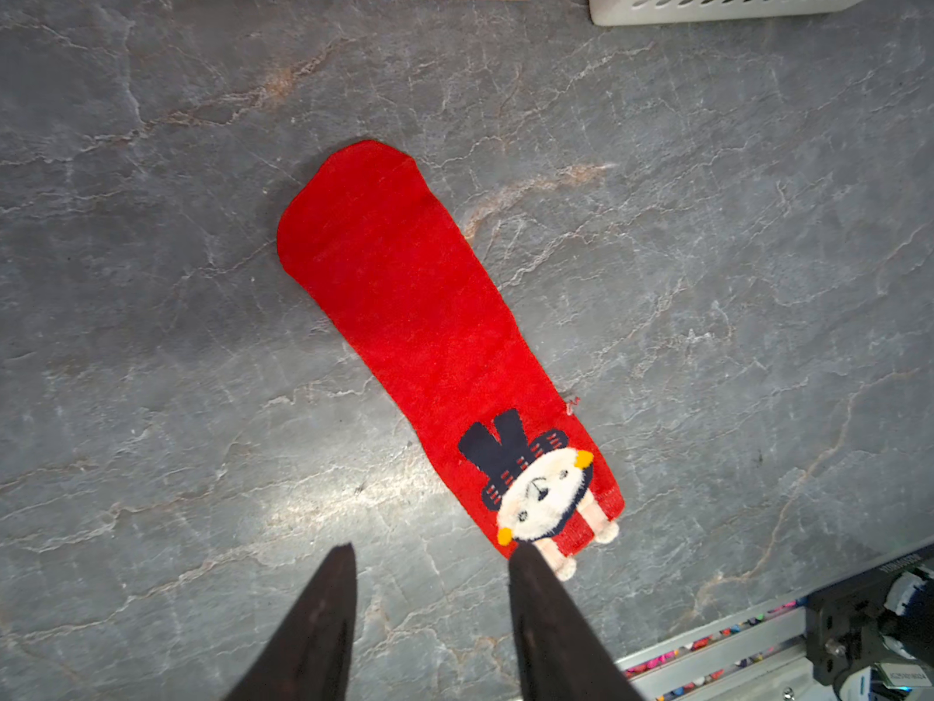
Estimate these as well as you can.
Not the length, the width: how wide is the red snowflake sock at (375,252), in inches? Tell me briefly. To fit around the red snowflake sock at (375,252), the fingers should spread 3.1 inches.
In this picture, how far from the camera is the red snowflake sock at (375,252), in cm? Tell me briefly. The red snowflake sock at (375,252) lies at roughly 19.7 centimetres from the camera.
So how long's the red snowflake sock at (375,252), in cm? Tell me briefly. The length of the red snowflake sock at (375,252) is about 24.5 centimetres.
